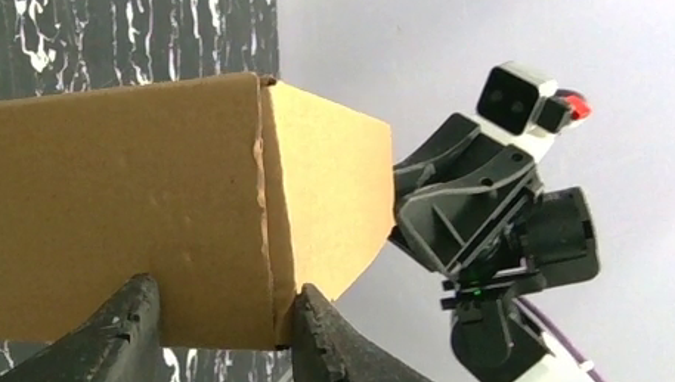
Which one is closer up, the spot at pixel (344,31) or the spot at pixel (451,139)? the spot at pixel (451,139)
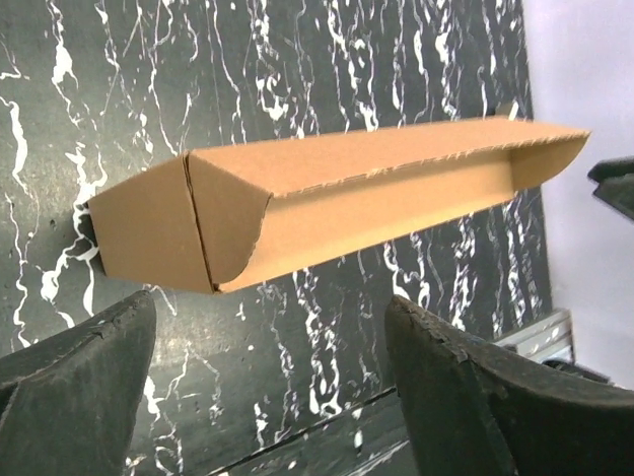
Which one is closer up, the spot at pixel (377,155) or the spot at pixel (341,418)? the spot at pixel (377,155)
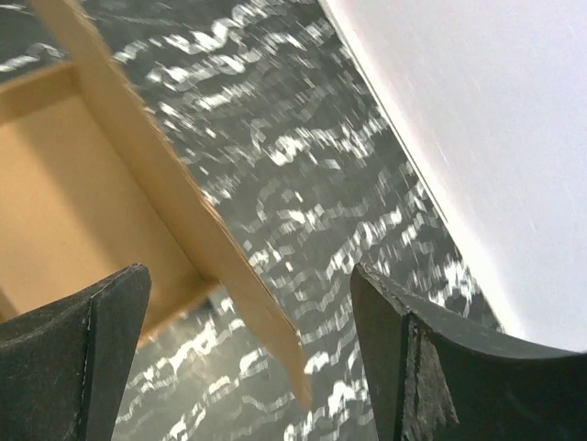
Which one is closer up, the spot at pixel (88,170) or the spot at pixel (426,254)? the spot at pixel (88,170)
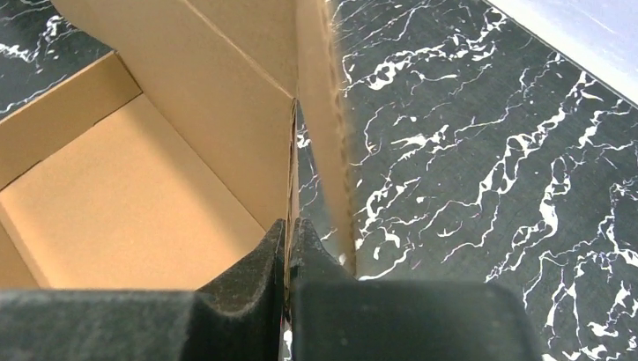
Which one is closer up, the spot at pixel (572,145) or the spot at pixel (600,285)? the spot at pixel (600,285)
